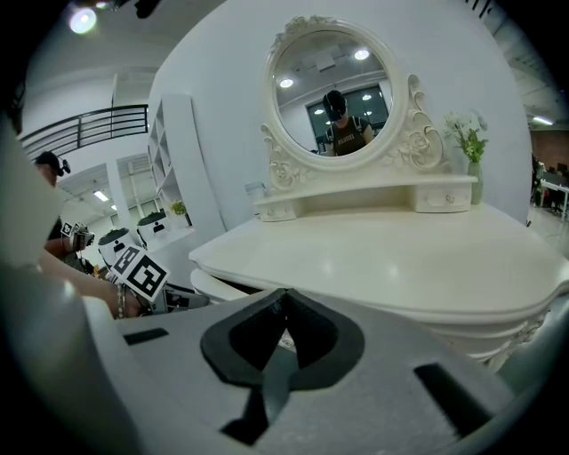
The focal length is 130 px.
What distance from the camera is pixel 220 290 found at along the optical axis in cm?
25.8

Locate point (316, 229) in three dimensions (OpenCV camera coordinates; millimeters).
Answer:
(81, 18, 359)

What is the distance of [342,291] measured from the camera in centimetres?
15.2

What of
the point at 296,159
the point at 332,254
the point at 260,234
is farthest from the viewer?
the point at 296,159

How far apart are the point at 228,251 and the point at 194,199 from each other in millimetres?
764

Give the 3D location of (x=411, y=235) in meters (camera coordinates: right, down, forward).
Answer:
(0.242, 0.025, 0.205)

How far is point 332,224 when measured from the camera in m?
0.367

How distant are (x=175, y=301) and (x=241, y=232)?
1.133 feet

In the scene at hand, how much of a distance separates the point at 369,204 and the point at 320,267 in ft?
1.111

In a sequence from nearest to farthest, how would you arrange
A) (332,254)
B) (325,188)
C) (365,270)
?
(365,270), (332,254), (325,188)

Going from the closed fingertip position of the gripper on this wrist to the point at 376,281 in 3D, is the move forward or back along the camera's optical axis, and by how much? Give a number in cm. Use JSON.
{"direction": "forward", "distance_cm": 4.1}

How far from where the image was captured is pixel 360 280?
0.158m

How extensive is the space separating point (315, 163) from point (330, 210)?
7.43 inches

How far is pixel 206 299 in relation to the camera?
0.829 feet

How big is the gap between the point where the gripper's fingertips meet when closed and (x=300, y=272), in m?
0.110

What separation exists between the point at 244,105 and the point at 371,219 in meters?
0.790

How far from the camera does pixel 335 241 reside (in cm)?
27.6

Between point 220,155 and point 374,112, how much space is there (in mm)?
880

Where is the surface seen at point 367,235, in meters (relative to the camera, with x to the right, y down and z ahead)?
(0.172, 0.026, 0.261)

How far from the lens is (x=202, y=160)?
2.977ft

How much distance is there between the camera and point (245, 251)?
33.8 centimetres

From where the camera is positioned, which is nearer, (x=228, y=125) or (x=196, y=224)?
(x=228, y=125)

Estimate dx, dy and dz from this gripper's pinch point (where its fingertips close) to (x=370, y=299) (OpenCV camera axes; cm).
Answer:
(10.3, 3.5, 2.1)

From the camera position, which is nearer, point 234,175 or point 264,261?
point 264,261

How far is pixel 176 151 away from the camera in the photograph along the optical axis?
738 millimetres

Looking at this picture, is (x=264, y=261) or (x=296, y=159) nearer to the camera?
(x=264, y=261)

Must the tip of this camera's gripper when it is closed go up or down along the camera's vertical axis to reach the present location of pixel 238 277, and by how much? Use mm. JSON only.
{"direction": "down", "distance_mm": 53}
